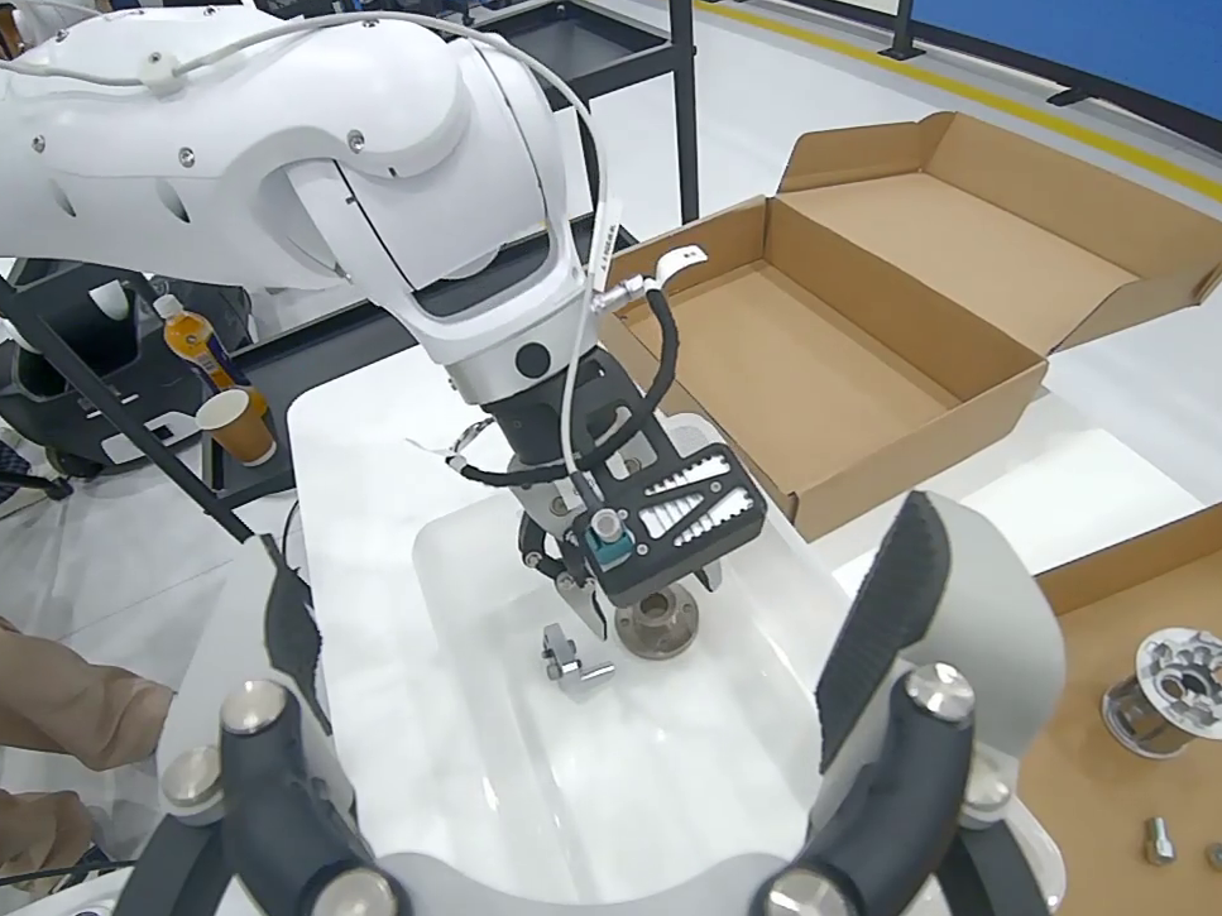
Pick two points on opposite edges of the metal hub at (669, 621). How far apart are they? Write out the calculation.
True span ≈ 5.2 cm
Endpoints: (623, 643), (697, 608)
Span in pixels = √((697 - 623)² + (643 - 608)²) = 82 px
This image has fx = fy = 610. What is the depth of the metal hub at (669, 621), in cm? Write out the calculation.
Depth = focal length · true span / span in pixels = 610 · 5.2 / 82 = 38.7 cm
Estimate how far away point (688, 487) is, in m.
0.224
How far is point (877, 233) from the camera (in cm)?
52.3
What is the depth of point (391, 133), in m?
0.209
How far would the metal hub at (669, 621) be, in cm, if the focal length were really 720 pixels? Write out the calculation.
Depth = focal length · true span / span in pixels = 720 · 5.2 / 82 = 45.7 cm
